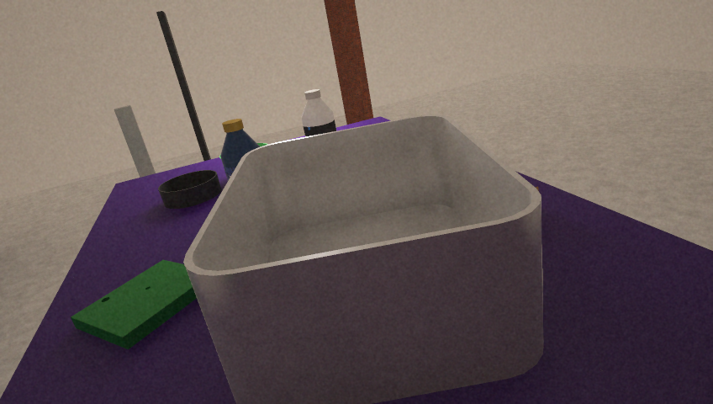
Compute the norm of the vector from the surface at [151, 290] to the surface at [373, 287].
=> 35 centimetres
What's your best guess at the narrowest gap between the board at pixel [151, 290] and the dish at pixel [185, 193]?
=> 24 centimetres
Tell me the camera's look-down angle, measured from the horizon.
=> 23 deg
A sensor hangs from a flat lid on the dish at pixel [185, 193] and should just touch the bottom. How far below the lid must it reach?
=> 3 centimetres
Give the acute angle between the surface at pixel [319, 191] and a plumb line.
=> 0 deg
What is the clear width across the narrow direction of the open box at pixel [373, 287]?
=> 26 centimetres
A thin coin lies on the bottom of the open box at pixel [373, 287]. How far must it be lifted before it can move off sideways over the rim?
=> 13 centimetres
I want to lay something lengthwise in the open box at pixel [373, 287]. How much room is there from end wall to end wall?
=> 33 centimetres
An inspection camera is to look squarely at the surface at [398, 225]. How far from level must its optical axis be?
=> 90 deg
